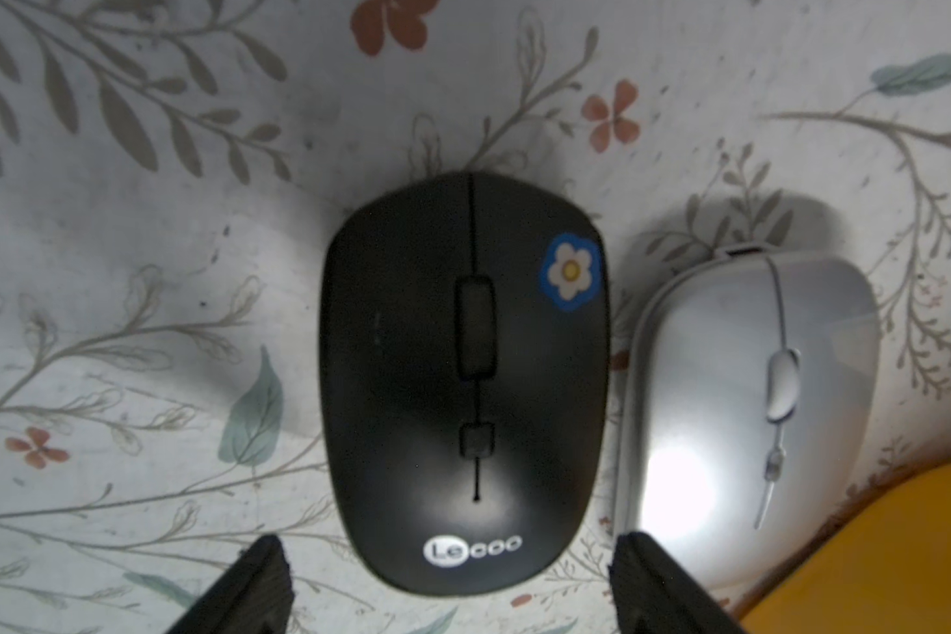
In the gripper's frame, the black mouse located at (463,322) sits relative to its pointing line, up or down, at 5 centimetres up.
In the gripper's frame, the grey mouse located at (753,350) sits relative to its pointing line, up or down, at 4 centimetres up.
The left/right displacement of the grey mouse located at (753,350) relative to the tool tip is 6 centimetres to the right.
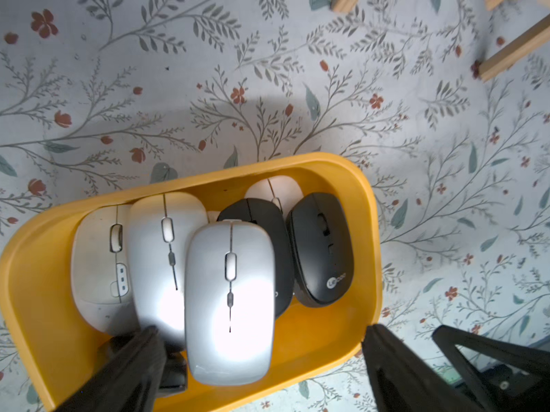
The left/right displacement of the black mouse located at (320,239) relative to the tool tip is 5 centimetres to the right.
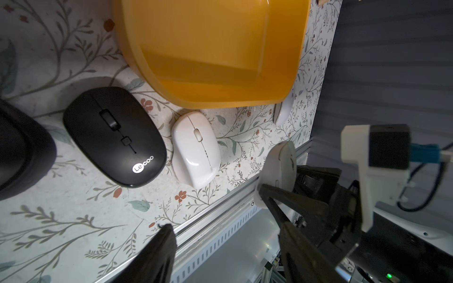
The left/right displacement of the glossy white mouse located at (195,161) relative to the tool tip is 4 centimetres to the left.
